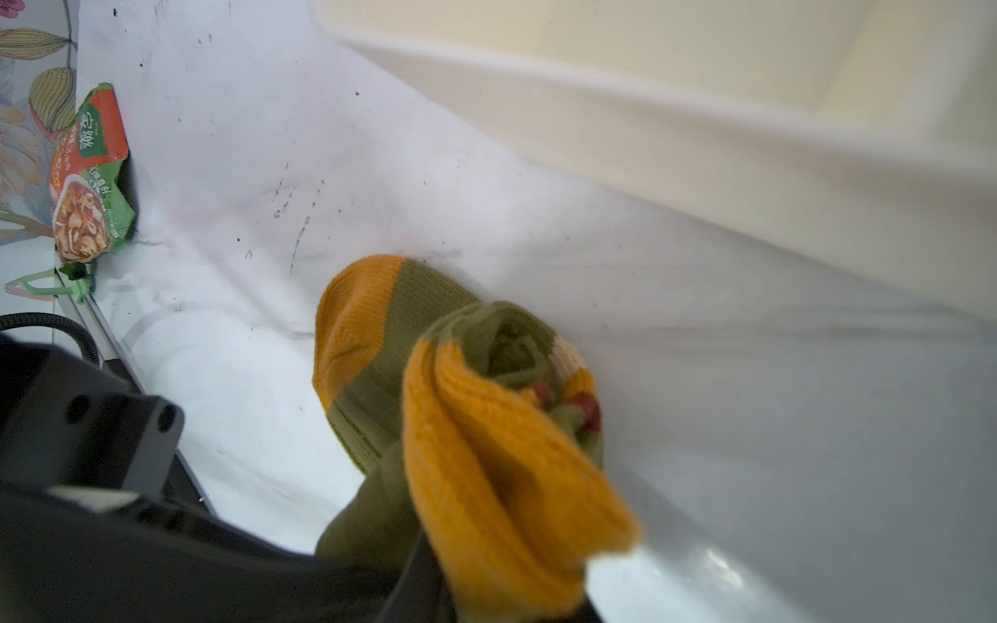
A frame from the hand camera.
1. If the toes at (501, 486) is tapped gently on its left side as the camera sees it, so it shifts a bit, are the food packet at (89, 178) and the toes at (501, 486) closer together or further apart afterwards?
further apart
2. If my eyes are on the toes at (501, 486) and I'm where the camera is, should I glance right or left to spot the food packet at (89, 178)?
left
